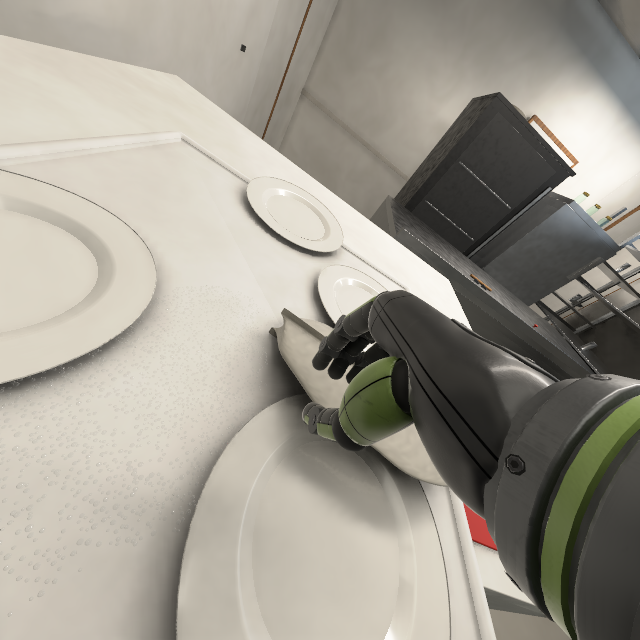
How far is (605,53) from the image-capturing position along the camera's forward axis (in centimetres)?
241.8

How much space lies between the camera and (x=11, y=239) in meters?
0.250

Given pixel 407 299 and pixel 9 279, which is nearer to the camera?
pixel 407 299

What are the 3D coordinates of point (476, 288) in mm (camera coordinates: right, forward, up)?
(1043, 1589, 210)

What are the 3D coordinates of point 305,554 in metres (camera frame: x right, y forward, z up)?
(-0.013, 0.218, -0.214)

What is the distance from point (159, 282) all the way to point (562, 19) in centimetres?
437.5

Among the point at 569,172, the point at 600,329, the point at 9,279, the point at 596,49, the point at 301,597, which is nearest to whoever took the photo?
the point at 301,597

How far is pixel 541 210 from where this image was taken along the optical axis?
8.042 ft

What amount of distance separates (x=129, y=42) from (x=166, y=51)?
20.8cm

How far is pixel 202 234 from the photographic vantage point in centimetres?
41.9

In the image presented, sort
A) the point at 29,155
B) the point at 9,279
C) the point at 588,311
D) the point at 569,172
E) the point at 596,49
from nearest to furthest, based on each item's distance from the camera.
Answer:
the point at 9,279 → the point at 29,155 → the point at 569,172 → the point at 596,49 → the point at 588,311

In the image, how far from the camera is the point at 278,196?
0.651 metres

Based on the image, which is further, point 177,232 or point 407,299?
point 177,232

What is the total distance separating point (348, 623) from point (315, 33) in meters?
3.887

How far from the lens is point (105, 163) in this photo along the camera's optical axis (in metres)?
0.400

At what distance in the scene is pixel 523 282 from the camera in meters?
2.775

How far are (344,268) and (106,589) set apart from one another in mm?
569

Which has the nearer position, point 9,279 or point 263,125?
point 9,279

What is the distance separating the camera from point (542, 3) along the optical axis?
2299 millimetres

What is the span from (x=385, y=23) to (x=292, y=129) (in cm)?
140.5

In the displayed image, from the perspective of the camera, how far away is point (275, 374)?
324 millimetres

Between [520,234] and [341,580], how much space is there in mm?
3327

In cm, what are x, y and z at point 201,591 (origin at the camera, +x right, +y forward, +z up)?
(-8.2, 16.6, -18.9)
